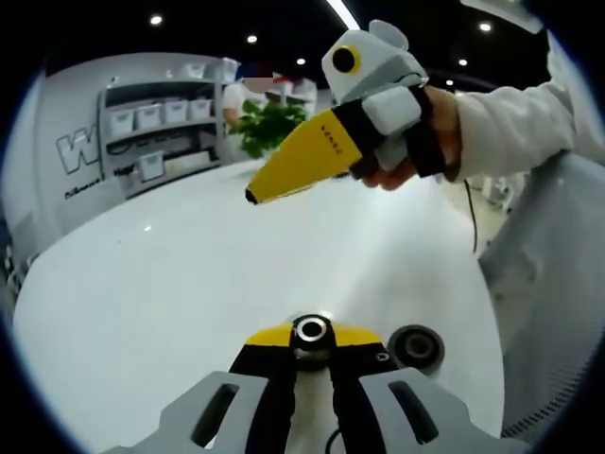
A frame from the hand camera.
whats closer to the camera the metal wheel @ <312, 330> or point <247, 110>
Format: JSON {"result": "metal wheel @ <312, 330>"}
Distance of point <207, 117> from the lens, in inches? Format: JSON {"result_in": 71.9}
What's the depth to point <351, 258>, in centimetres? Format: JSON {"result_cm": 22.5}
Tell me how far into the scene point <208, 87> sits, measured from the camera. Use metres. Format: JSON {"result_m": 1.835}
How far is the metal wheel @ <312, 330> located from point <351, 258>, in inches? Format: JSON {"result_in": 4.8}
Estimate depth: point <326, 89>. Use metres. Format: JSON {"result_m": 4.153}
